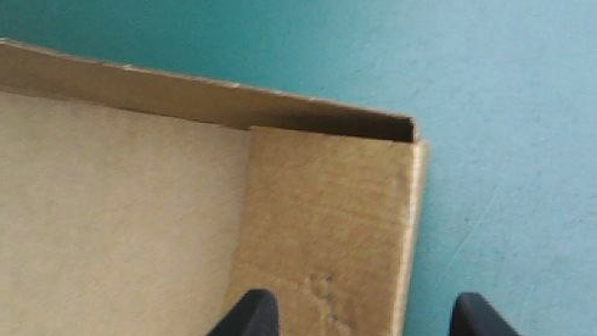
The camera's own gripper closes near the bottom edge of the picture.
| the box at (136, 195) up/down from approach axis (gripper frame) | down by 0.059 m |
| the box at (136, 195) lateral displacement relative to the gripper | left by 0.127 m |
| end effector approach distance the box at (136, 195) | 0.215 m |
